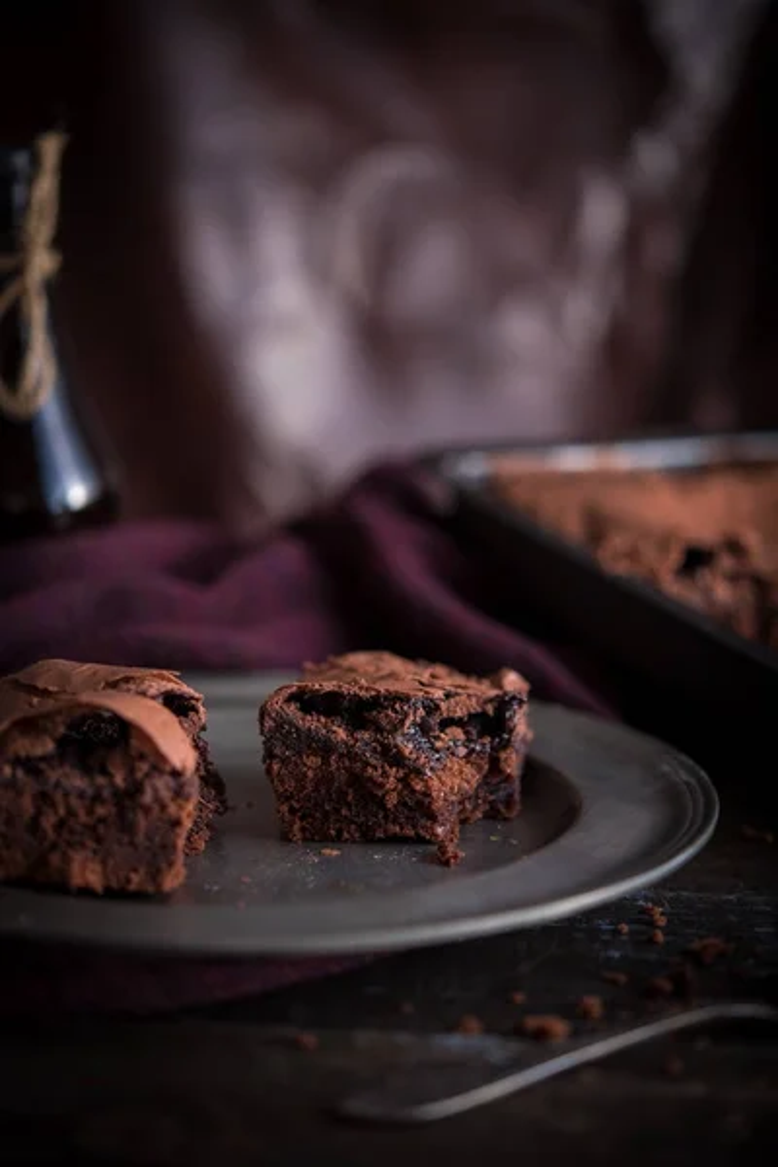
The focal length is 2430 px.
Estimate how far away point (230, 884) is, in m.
0.60
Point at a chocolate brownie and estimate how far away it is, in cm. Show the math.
Location: (393, 749)
Edge pixels: (265, 753), (526, 745)
Apparent size = √((526 - 265)² + (753 - 745)²) = 261 px
Real size ≈ 6.8 cm
Distance = focal length × real size / apparent size = 2430 × 6.8 / 261 = 63.3 cm
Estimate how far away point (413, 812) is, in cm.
62.8
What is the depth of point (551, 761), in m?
0.68
